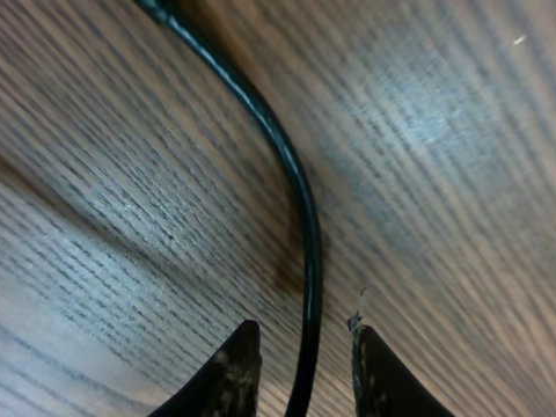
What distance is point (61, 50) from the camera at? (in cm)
8.8 cm or so.
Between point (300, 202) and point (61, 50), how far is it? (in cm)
Best guess: 6.4 cm.
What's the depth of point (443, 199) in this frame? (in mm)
The camera is 99 mm from point (443, 199).
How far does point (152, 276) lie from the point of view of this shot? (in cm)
10.8 cm.
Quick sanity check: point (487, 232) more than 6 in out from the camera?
Nope
